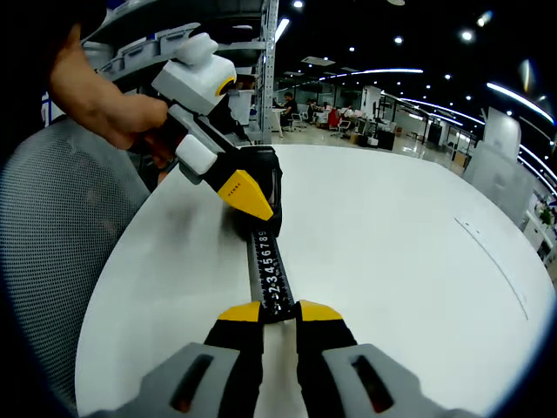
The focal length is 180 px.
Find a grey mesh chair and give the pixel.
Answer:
(51,261)

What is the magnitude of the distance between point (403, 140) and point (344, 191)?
603.4 centimetres

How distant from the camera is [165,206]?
24.3 centimetres

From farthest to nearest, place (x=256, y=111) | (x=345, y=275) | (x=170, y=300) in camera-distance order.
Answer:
1. (x=256, y=111)
2. (x=345, y=275)
3. (x=170, y=300)

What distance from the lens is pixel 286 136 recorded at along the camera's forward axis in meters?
3.949

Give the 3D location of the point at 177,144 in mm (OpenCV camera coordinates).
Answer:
(-88, -59, 130)

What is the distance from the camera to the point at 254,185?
0.151m

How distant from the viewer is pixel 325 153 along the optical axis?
49.2 cm

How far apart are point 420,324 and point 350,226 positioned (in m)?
0.147

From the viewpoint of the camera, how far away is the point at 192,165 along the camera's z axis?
129 millimetres

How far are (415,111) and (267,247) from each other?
705.0cm

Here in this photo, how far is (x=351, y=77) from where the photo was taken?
4643 mm

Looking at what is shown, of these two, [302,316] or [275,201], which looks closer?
[302,316]

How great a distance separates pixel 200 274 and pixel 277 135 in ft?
13.810

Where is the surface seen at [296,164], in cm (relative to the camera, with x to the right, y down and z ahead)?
(3.2, -11.4, 40.2)

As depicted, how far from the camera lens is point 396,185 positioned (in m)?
0.348

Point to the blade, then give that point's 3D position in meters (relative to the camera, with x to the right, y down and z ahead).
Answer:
[267, 266], at (-0.012, 0.043, 0.149)

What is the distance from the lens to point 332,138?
13.382 feet

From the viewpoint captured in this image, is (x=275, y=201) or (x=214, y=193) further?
(x=214, y=193)
